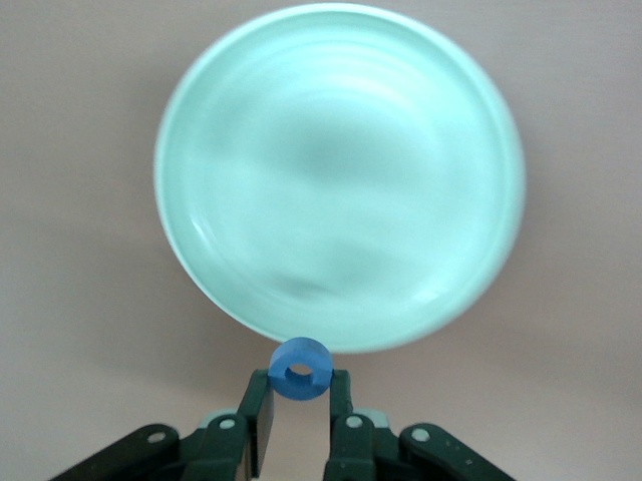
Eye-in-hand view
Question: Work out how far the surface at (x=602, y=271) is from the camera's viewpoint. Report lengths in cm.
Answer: 24.4 centimeters

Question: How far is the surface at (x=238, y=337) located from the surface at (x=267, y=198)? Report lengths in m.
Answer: 0.114 meters

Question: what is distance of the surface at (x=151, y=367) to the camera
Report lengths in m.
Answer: 0.309 meters

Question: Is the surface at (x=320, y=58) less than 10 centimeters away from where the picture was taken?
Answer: no

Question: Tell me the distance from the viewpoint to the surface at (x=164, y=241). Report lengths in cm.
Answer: 26.0 centimeters

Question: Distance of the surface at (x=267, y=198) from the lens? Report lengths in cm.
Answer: 23.6 centimeters

